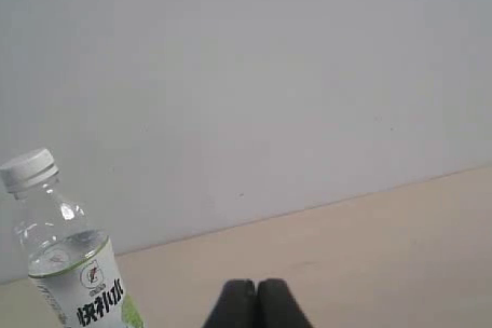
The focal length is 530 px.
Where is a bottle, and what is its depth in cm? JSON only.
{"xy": [71, 261], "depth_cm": 43.1}
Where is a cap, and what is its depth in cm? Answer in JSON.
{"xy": [26, 171], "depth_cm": 41.9}
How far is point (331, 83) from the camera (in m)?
0.67
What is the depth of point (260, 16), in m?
0.64
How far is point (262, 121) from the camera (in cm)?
69.4
